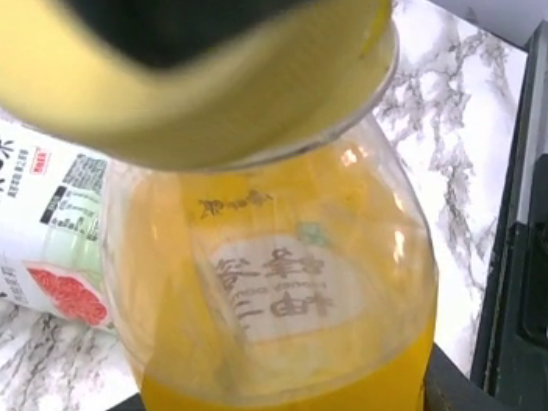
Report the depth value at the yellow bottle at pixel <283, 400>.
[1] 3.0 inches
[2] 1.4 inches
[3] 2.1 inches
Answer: 1
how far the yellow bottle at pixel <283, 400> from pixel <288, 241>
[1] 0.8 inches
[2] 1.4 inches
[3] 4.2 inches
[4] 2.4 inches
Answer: 1
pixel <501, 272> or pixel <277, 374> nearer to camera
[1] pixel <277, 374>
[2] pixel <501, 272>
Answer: 1
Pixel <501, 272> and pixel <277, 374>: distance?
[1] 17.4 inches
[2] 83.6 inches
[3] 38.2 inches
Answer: 1
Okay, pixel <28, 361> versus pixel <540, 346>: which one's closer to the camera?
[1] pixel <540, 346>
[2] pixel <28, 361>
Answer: 2
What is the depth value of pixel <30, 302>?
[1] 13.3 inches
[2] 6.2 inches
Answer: 1
